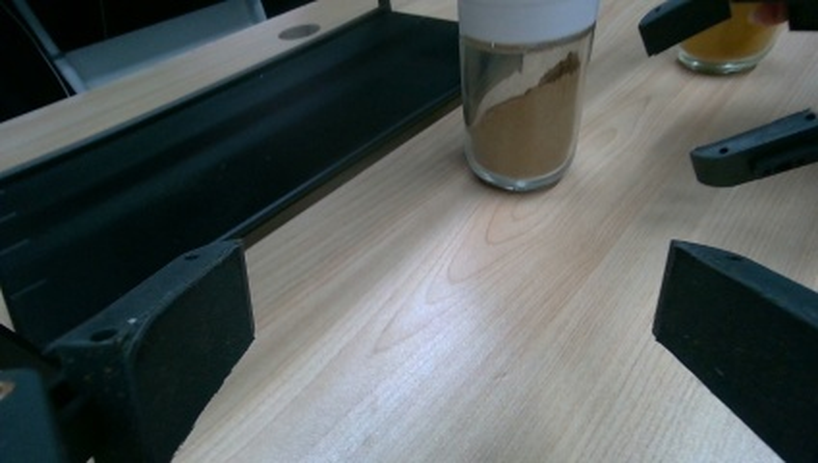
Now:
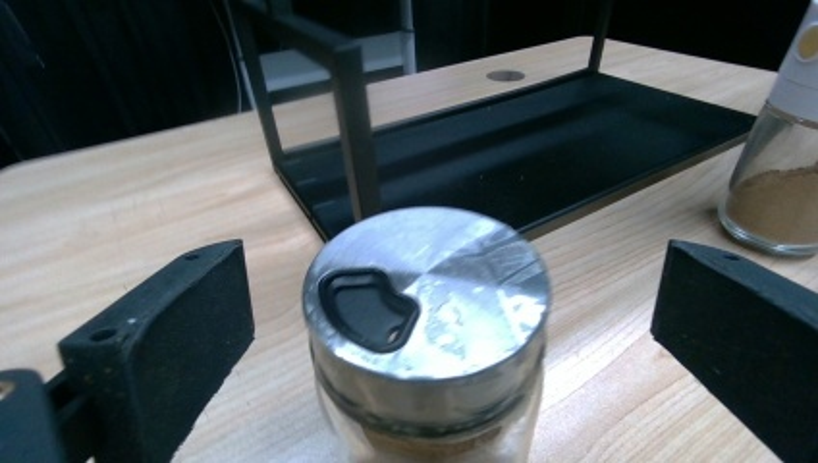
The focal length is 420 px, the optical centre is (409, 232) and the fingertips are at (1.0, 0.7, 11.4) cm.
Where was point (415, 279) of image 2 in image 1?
out of view
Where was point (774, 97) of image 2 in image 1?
[465, 25]
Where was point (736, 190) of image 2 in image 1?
[471, 130]
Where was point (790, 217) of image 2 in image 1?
[512, 150]
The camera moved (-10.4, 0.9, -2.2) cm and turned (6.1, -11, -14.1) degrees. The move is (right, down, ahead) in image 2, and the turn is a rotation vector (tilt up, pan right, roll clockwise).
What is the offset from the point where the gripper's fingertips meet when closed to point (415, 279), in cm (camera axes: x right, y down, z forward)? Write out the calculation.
In image 1: out of view, so can't triangulate
Estimated depth ≈ 9.4 cm
Right of the camera = (x - centre x) * depth / focal length = (415 - 409) * 9.4 / 420 = 0.1 cm
Down from the camera = (y - centre y) * depth / focal length = (279 - 232) * 9.4 / 420 = 1.1 cm
Offset = (right, down, depth) - fingertips = (0.1, 1.1, 9.4) - (1.0, 0.7, 11.4) = (-0.9, 0.4, -2.0) cm
Is that point where the fingertips would close? yes
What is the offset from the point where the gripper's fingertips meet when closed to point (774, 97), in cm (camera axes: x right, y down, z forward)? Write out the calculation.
In image 1: (465, 25)
Lens distortion: small
Corrected for the turn = (465, 25) rotated by (-6.1, 11, 14.1) degrees = (590, 98)
Shift in x = 590 - 774 = -184 px
Pixels from centre = 590 - 409 = 181 px
Depth = (focal length * move right - pixels from centre * move ahead) / shift = (420 * (-10.4) - 181 * (-2.2)) / (-184) = (-4368 - (-398.2)) / (-184) = -3969.8 / (-184) = 21.6 cm
Right of the camera ≈ 19.0 cm
Down from the camera ≈ -7.0 cm
Offset = (right, down, depth) - fingertips = (19.0, -7.0, 21.6) - (1.0, 0.7, 11.4) = (18.0, -7.7, 10.2) cm
Is that point where the fingertips would close? no
